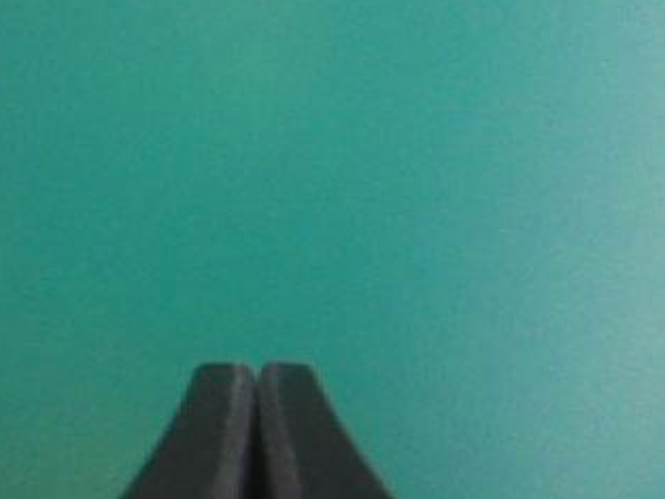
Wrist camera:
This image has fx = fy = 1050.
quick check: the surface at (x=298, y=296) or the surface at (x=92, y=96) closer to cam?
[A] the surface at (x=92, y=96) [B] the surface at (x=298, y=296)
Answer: [B] the surface at (x=298, y=296)
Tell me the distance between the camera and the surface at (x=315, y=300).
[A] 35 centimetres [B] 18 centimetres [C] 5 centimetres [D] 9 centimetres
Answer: [A] 35 centimetres
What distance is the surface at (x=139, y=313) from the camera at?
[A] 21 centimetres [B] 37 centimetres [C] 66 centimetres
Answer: [B] 37 centimetres
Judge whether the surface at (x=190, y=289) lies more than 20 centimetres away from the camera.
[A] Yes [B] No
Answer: [A] Yes
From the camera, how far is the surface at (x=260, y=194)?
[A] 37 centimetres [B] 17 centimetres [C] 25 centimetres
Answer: [A] 37 centimetres
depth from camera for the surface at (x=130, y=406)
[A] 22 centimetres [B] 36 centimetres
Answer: [B] 36 centimetres
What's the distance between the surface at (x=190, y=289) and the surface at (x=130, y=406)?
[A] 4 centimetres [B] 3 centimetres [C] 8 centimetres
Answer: [A] 4 centimetres
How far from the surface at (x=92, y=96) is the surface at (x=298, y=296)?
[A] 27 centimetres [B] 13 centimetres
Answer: [B] 13 centimetres
